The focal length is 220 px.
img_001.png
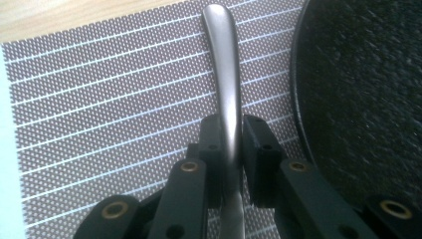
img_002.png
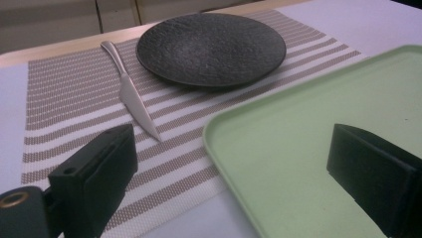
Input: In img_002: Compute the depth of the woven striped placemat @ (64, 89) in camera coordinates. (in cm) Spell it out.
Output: twenty-seven centimetres
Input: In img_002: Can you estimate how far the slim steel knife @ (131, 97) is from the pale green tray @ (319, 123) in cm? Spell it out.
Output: twenty-one centimetres
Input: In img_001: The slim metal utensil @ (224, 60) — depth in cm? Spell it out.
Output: eleven centimetres
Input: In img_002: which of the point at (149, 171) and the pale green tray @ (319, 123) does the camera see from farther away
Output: the pale green tray @ (319, 123)
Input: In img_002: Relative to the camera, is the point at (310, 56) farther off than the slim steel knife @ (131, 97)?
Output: yes
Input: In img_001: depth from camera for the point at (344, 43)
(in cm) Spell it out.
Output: eleven centimetres
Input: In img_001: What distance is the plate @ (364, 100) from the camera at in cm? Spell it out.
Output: eleven centimetres
